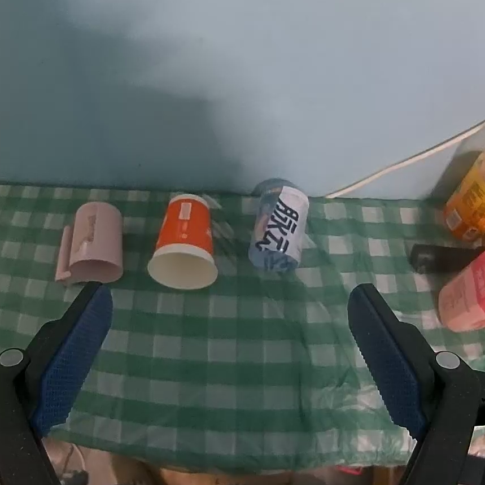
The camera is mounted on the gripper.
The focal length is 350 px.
[INFO] the orange paper cup at pixel x=183, y=263 depth: 43cm.
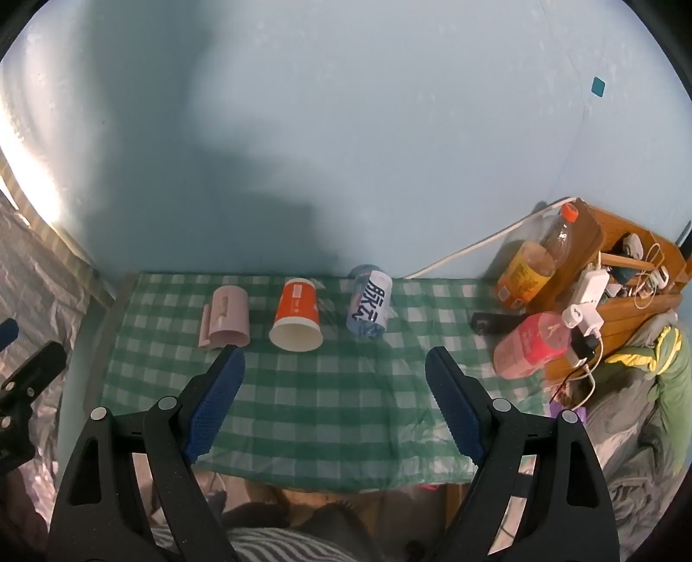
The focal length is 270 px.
[INFO] the orange paper cup depth: 42cm.
